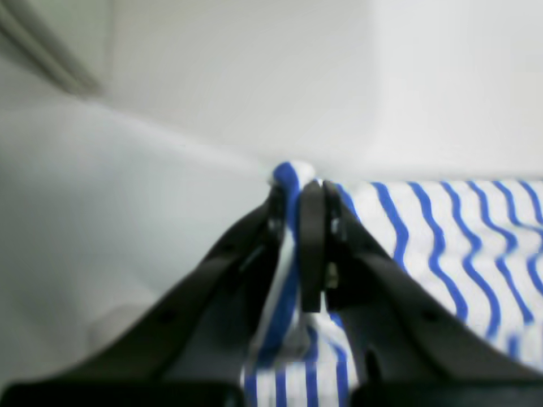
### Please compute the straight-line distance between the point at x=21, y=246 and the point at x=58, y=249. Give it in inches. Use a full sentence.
Measured in 3D, the distance from the point at x=21, y=246 to the point at x=58, y=249 is 0.9 inches.

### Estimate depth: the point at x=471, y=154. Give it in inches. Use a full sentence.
The photo places the point at x=471, y=154 at a depth of 7.7 inches.

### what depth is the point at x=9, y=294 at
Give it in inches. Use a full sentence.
From the lens, the point at x=9, y=294 is about 7.9 inches away.

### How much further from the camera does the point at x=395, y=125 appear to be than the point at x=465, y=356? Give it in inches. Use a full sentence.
Along the optical axis, the point at x=395, y=125 is offset behind the point at x=465, y=356 by 6.1 inches.

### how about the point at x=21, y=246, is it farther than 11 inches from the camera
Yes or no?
No

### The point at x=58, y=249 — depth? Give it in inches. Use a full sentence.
Looking through the camera, the point at x=58, y=249 is about 8.0 inches away.

